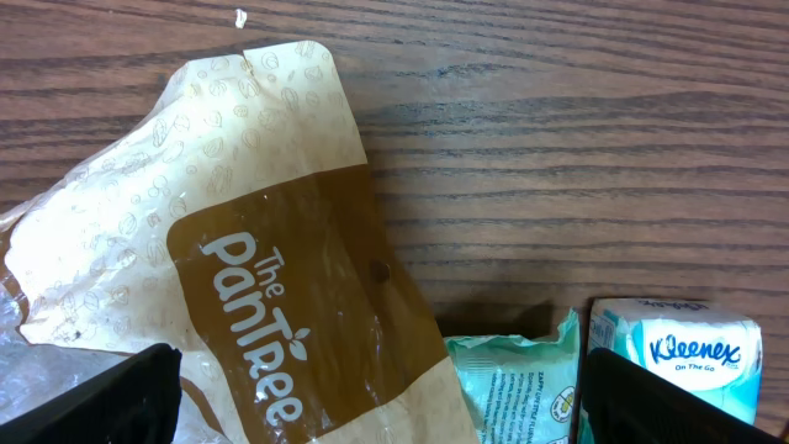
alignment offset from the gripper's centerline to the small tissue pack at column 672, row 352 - Right: 9.7 cm, then down: 2.7 cm.
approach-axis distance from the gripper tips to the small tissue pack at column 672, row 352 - 3.4 cm.
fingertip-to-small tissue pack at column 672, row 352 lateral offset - Right: 9.7 cm.
